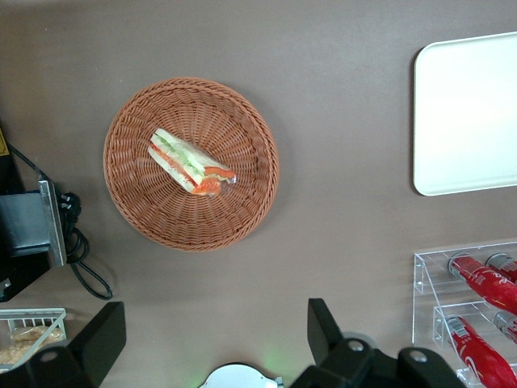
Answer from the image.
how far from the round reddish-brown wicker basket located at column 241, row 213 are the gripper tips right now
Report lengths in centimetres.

Something like 41 cm.

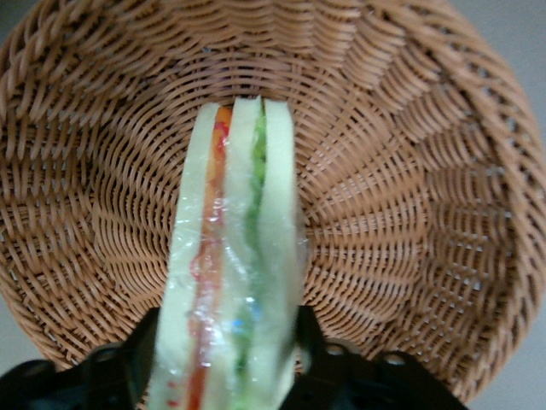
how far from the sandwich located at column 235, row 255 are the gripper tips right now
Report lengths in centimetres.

Something like 4 cm.

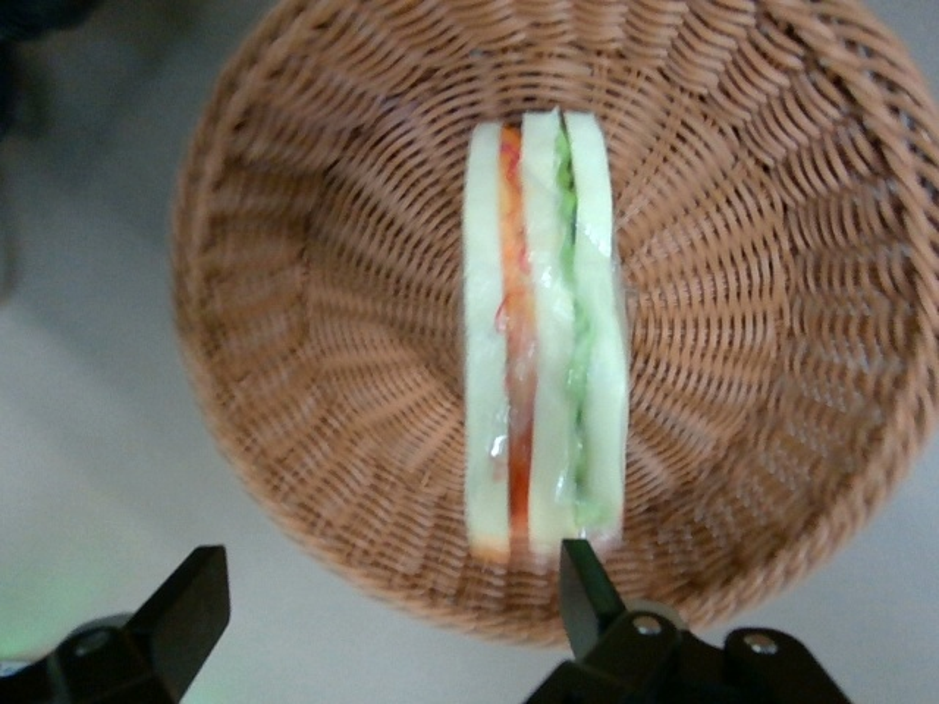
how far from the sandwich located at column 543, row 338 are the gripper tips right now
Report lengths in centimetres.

Something like 7 cm.

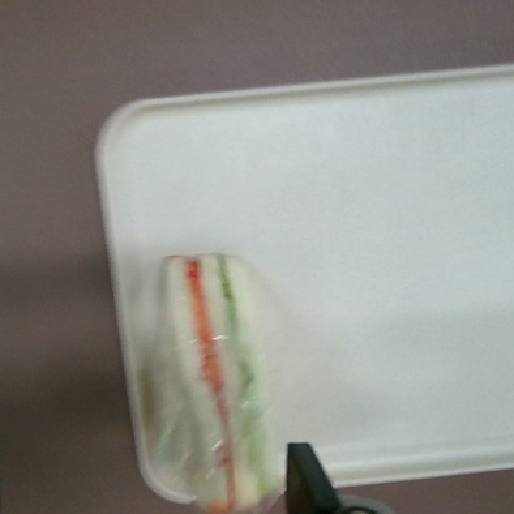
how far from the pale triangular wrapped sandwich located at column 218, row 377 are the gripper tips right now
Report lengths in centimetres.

Something like 11 cm.

